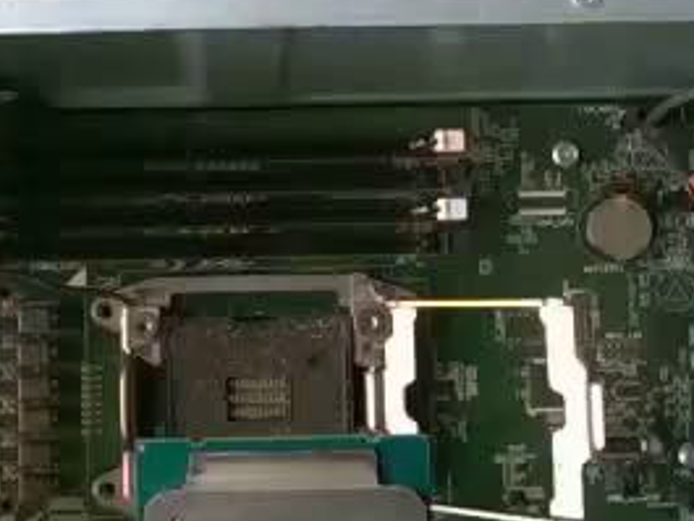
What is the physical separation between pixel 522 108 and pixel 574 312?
0.066 meters

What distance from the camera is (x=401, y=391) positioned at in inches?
12.72

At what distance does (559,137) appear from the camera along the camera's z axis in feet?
1.107

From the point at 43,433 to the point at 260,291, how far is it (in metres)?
0.081

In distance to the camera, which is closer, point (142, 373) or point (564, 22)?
point (564, 22)

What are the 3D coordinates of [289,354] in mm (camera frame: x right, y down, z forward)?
(-18, 29, 326)

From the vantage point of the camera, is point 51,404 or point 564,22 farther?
point 51,404

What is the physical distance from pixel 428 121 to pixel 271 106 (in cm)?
5.0

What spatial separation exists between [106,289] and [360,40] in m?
0.128

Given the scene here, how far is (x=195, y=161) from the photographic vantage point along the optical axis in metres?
0.325

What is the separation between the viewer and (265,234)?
1.072 ft

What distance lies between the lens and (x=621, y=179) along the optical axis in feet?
1.113

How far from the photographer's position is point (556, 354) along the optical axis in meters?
0.336

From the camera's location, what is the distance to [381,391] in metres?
0.323

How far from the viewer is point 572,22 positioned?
7.31 inches

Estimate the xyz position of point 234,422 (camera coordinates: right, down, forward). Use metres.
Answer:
(-0.035, 0.050, 0.323)

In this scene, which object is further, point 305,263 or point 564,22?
point 305,263

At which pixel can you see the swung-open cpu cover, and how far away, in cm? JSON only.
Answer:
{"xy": [543, 409], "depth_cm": 33.6}
